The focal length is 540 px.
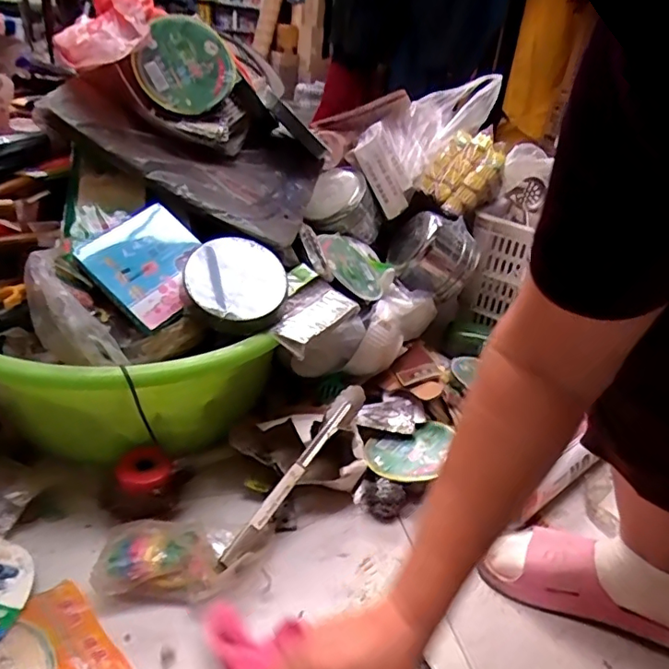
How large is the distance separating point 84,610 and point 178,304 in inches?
13.61

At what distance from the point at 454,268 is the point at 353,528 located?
48.4 cm

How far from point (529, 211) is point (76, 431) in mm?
903

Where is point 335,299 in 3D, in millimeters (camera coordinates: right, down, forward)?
(2, -49, 765)

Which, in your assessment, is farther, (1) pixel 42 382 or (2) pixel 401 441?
(2) pixel 401 441

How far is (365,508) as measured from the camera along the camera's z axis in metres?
0.708

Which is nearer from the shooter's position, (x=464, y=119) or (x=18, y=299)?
(x=18, y=299)

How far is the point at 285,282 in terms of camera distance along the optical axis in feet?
2.333

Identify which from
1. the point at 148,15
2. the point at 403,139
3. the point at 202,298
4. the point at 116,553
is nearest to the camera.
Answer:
the point at 116,553

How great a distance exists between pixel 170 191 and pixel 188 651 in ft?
1.758

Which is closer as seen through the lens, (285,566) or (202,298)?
(285,566)

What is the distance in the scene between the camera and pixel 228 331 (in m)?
0.663

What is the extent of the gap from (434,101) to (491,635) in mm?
928

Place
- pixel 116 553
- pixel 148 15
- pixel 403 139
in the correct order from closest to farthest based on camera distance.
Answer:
pixel 116 553 < pixel 148 15 < pixel 403 139

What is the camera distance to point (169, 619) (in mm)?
550

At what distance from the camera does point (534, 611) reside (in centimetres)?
60.0

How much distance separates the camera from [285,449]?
29.17 inches

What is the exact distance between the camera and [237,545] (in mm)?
607

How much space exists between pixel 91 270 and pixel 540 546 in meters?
0.615

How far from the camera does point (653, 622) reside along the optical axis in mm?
564

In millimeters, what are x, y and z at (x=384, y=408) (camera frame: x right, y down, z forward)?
(75, 111, 816)

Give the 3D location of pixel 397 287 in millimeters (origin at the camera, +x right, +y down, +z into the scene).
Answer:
(105, -79, 906)

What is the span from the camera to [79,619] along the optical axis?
1.765 feet
